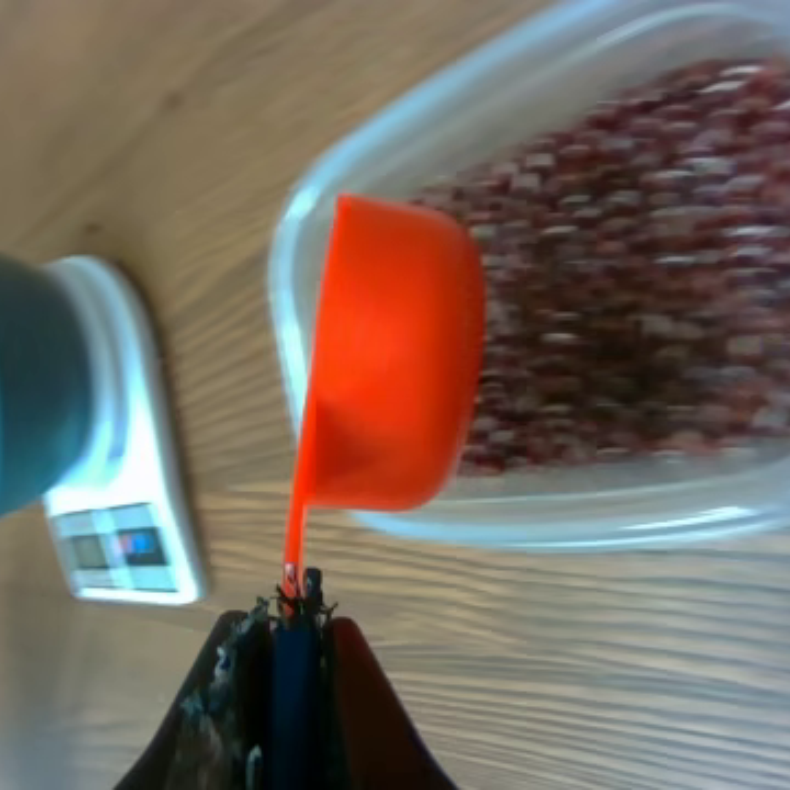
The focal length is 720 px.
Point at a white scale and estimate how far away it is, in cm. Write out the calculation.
Pixel: (119, 505)
Edge pixels: (66, 257), (135, 599)
Span in the image = sqrt((135 - 66)**2 + (599 - 257)**2) = 349 px
True span ~ 21.4 cm
Depth = focal length * true span / span in the image = 720 * 21.4 / 349 = 44.1 cm
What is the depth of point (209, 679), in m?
0.071
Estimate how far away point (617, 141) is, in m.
0.183
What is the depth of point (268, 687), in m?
0.075
